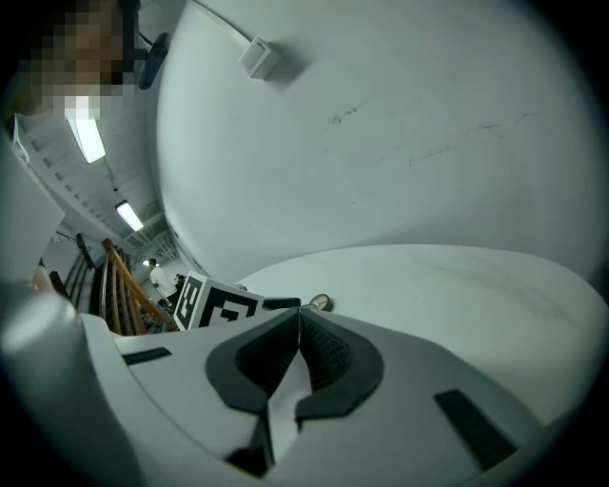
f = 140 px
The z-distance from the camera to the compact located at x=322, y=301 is 28.4 centimetres.
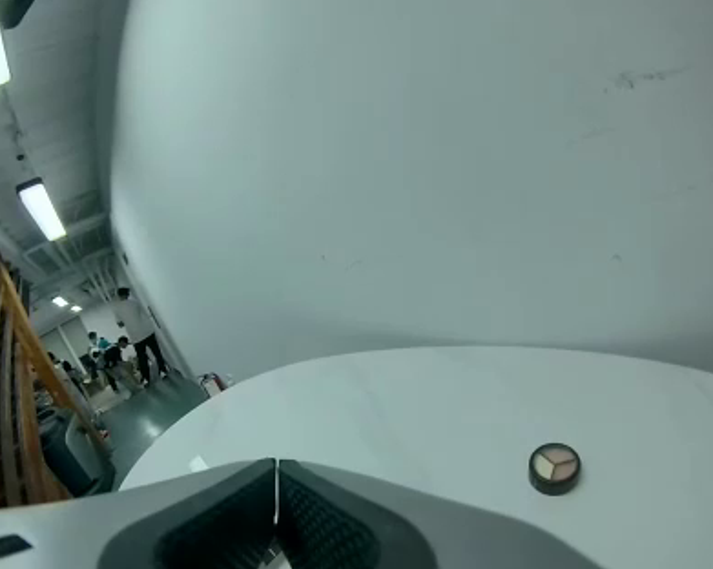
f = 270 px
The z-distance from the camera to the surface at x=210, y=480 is 6.9 centimetres.
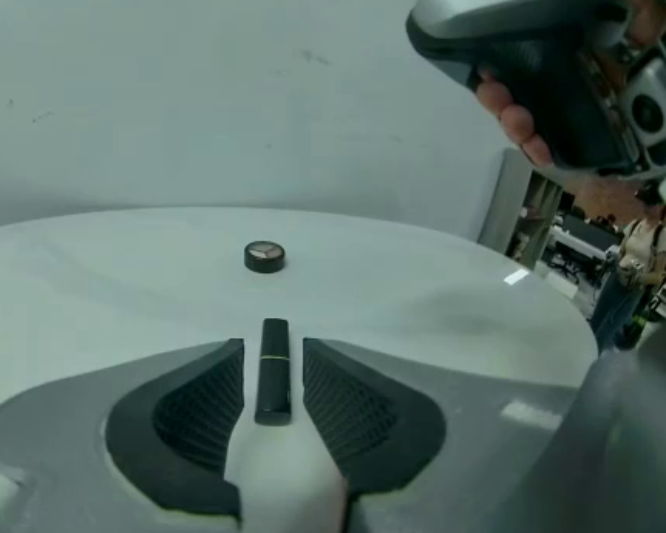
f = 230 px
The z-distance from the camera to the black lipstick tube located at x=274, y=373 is 14.0 centimetres.
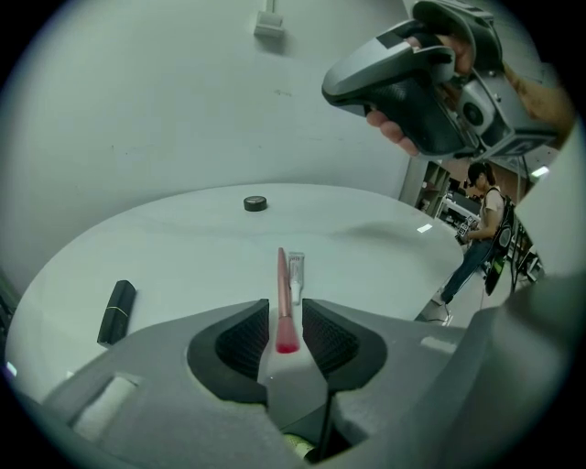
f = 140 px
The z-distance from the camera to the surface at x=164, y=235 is 19.3 centimetres.
